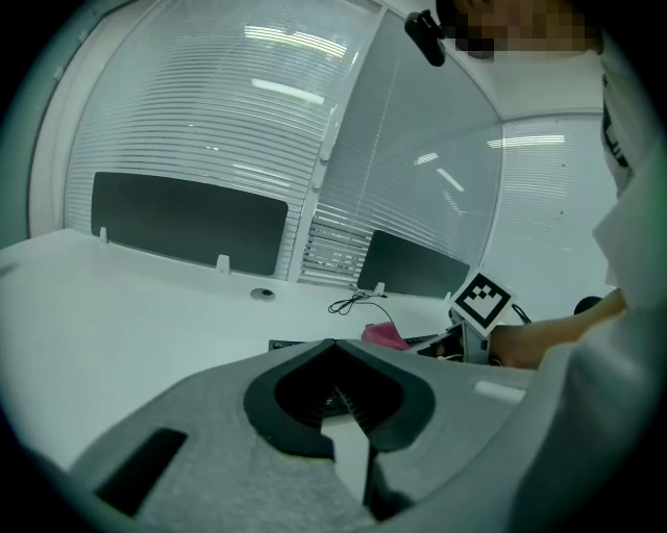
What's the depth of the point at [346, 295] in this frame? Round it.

About 0.56m.

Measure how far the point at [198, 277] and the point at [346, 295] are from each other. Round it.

About 0.47m.

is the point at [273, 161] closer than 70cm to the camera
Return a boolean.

True

